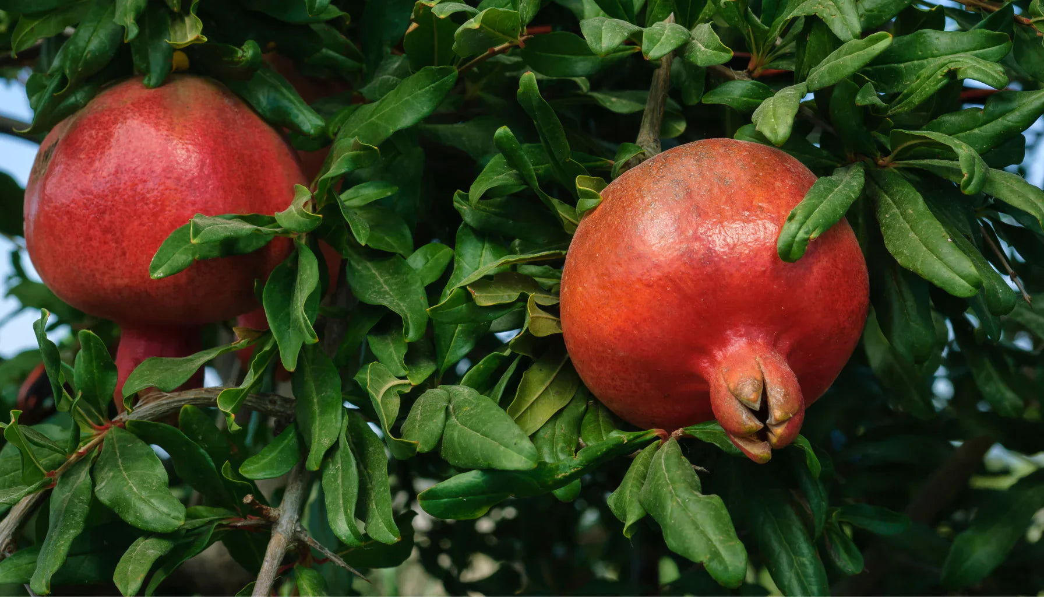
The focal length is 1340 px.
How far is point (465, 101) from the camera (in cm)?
49.2
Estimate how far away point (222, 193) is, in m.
0.434
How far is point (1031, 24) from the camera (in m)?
0.425
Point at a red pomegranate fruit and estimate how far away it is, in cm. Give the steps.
Pixel: (147, 200)
Edges: (119, 400), (219, 84)
Size in the image = √((219 − 119)² + (400 − 84)²) = 331 px
Real size ≈ 10.8 cm
Distance from the camera = focal length × real size ÷ size in the image = 1340 × 10.8 ÷ 331 = 43.7 cm
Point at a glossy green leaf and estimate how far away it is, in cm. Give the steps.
Pixel: (692, 516)
Edges: (652, 456), (738, 586)
Size in the image = √((738 − 652)² + (586 − 456)²) = 156 px
Real size ≈ 4.1 cm
Distance from the camera = focal length × real size ÷ size in the image = 1340 × 4.1 ÷ 156 = 35.2 cm
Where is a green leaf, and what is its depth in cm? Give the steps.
Pixel: (522, 483)
Edges: (424, 508), (656, 437)
Size in the image = √((656 − 424)² + (508 − 437)²) = 243 px
Real size ≈ 7.0 cm
Distance from the camera = focal length × real size ÷ size in the image = 1340 × 7.0 ÷ 243 = 38.6 cm
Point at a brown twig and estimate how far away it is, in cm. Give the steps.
Pixel: (653, 111)
Edges: (639, 163), (672, 13)
Size in the image = √((672 − 639)² + (163 − 13)²) = 154 px
Real size ≈ 5.0 cm
Distance from the camera = focal length × real size ÷ size in the image = 1340 × 5.0 ÷ 154 = 43.5 cm
